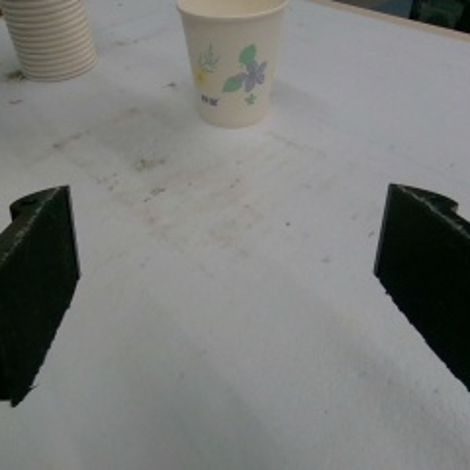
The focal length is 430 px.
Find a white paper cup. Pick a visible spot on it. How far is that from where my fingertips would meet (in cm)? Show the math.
Where the fingertips would meet: pixel (227, 259), depth ≈ 11.2 cm
White paper cup: pixel (232, 26), depth ≈ 25.7 cm
Ahead = object depth − fingertip depth = 25.7 − 11.2 = 14.5 cm
Right of the fingertips ≈ 1.4 cm
Down from the fingertips ≈ -13.2 cm
Distance = √(ahead² + right² + down²) = √(14.5² + 1.4² + (-13.2)²) = 19.7 cm
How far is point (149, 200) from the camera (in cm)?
26.1
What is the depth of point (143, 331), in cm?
19.6
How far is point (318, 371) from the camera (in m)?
0.176
